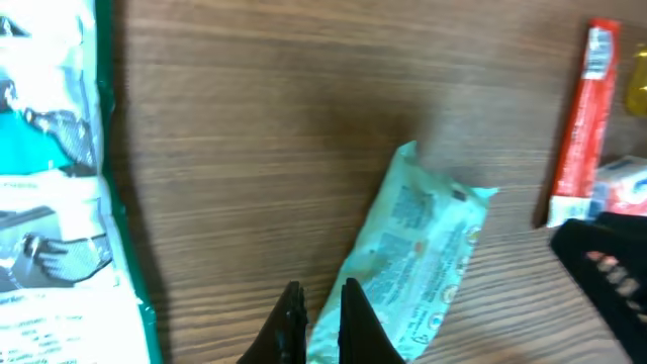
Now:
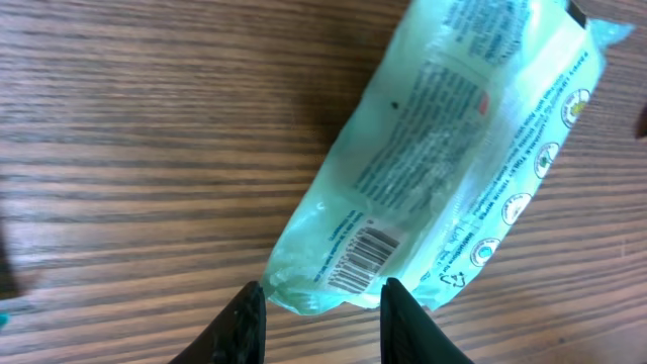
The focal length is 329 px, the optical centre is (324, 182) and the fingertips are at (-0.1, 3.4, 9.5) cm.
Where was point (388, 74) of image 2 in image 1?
[366, 240]
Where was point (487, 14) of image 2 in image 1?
[411, 209]
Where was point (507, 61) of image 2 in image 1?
[426, 226]
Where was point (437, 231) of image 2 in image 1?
[404, 313]
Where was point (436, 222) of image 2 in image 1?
[402, 309]
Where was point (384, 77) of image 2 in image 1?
[364, 241]
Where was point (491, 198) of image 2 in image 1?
[433, 290]
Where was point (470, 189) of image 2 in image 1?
[419, 288]
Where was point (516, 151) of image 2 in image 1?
[442, 263]
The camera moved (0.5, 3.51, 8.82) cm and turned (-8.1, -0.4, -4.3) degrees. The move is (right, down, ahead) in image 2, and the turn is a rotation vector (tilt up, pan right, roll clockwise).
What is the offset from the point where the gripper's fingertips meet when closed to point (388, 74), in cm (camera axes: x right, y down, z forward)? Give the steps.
In image 1: (366, 240)
Lens distortion: small
With the camera's turn undone = (366, 240) rotated by (8.1, 0.4, 4.3) degrees = (365, 196)
Disparity in y = 196 − 74 = 122 px
Pixels from centre = 196 − 182 = 14 px
Depth = (focal length × move down − pixels from centre × move ahead) / disparity = (329 × 3.51 − 14 × 8.82) / 122 = (1154.79 − 123.48) / 122 = 1031.31 / 122 = 8.5 cm
Right of the camera = (x − centre x) × depth / focal length = (388 − 324) × 8.5 / 329 = 1.7 cm
Down from the camera = (y − centre y) × depth / focal length = (74 − 182) × 8.5 / 329 = -2.8 cm
Offset = (right, down, depth) − fingertips = (1.7, -2.8, 8.5) − (-0.1, 3.4, 9.5) = (1.8, -6.2, -1.0) cm
Between the fingers? no
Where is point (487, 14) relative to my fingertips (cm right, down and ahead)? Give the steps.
In image 1: (411, 209)
Lens distortion: small
With the camera's turn undone = (411, 209) rotated by (8.1, 0.4, 4.3) degrees = (413, 169)
Disparity in y = 169 − 14 = 155 px
Pixels from centre = 169 − 182 = -13 px
Depth = (focal length × move down − pixels from centre × move ahead) / disparity = (329 × 3.51 − (-13) × 8.82) / 155 = (1154.79 − (-114.66)) / 155 = 1269.45 / 155 = 8.2 cm
Right of the camera = (x − centre x) × depth / focal length = (487 − 324) × 8.2 / 329 = 4.1 cm
Down from the camera = (y − centre y) × depth / focal length = (14 − 182) × 8.2 / 329 = -4.2 cm
Offset = (right, down, depth) − fingertips = (4.1, -4.2, 8.2) − (-0.1, 3.4, 9.5) = (4.2, -7.6, -1.3) cm
Between the fingers? no
